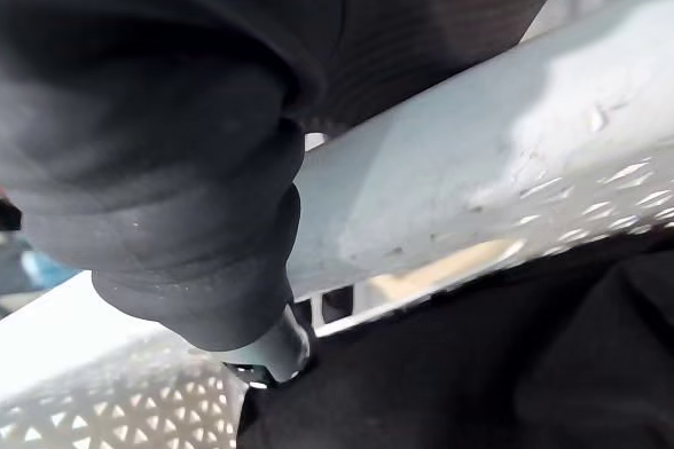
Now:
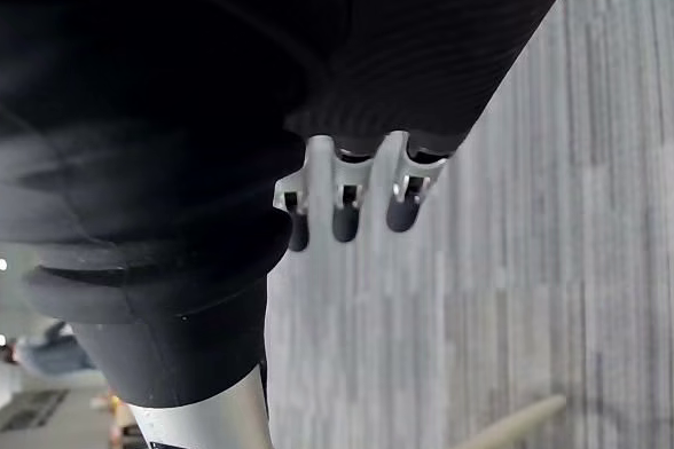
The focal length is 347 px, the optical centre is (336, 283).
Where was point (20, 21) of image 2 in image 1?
on the gripper
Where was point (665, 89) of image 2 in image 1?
out of view
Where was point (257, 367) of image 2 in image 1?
on the gripper
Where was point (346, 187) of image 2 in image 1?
moved
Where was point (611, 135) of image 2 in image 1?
out of view
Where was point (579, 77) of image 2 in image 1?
out of view
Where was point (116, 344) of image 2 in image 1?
on the gripper
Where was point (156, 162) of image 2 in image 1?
on the gripper
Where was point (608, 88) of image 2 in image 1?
out of view
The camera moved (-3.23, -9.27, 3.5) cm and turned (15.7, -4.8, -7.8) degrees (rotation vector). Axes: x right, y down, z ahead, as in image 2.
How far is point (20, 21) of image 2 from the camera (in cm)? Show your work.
In image 1: it moves with the camera, so can't triangulate
Depth ≈ 3.1 cm
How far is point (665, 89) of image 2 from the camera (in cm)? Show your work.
In image 1: out of view, so can't triangulate
Depth ≈ 52.4 cm
